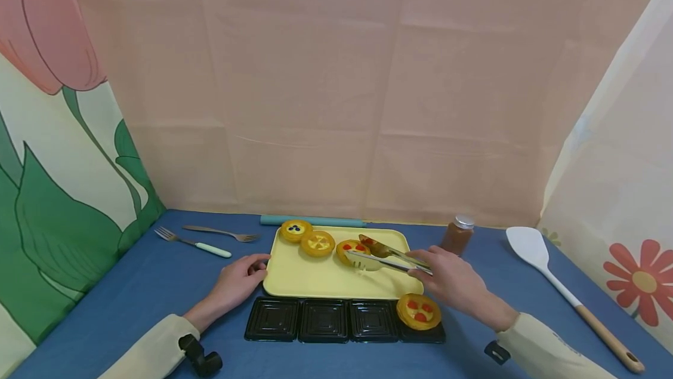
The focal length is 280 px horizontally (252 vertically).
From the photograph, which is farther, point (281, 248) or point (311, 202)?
point (311, 202)

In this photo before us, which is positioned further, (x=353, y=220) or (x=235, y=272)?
(x=353, y=220)

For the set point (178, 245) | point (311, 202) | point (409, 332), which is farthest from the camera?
point (311, 202)

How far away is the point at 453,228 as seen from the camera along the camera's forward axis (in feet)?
2.097

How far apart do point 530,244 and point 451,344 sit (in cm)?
37.6

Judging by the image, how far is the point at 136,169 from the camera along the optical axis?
0.608m

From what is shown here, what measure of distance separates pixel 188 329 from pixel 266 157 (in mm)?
394

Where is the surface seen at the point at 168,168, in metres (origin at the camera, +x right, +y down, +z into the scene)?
(-0.376, -0.052, 0.644)

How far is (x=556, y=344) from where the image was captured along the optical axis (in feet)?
1.076

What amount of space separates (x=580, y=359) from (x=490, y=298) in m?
0.109

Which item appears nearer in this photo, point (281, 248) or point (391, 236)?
point (281, 248)

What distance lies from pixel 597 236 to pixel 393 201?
17.85 inches

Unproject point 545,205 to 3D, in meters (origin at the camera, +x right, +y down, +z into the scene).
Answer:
(0.594, 0.052, 0.792)

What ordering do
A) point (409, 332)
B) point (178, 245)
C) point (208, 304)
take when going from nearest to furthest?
point (208, 304), point (409, 332), point (178, 245)

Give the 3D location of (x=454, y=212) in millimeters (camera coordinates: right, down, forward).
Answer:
(315, 68, 747)

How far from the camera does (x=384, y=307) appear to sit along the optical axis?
510 mm

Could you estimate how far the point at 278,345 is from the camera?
17.28 inches

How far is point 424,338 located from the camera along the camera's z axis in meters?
0.468

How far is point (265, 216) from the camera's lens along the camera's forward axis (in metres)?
0.711

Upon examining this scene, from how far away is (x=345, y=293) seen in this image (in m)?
0.530

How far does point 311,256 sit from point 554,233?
0.655 meters

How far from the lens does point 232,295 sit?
0.446m

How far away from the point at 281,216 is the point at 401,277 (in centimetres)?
32.7
